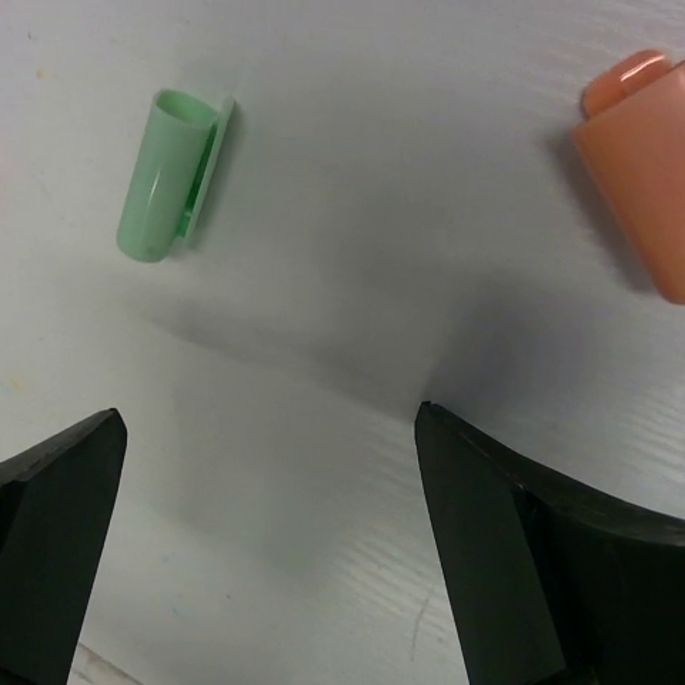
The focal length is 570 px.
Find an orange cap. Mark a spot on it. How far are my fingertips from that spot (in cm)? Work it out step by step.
Where the fingertips would meet: at (269, 419), depth ≈ 14.9 cm
Orange cap: at (660, 141), depth ≈ 9.8 cm
Forward = object depth − fingertip depth = 9.8 − 14.9 = -5.1 cm
Right of the fingertips ≈ 7.0 cm
Down from the fingertips ≈ -5.5 cm
Total distance = √(forward² + right² + down²) = √((-5.1)² + 7.0² + (-5.5)²) = 10.3 cm
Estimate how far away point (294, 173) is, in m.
0.14
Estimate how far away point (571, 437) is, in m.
0.14
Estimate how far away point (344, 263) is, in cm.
14.9
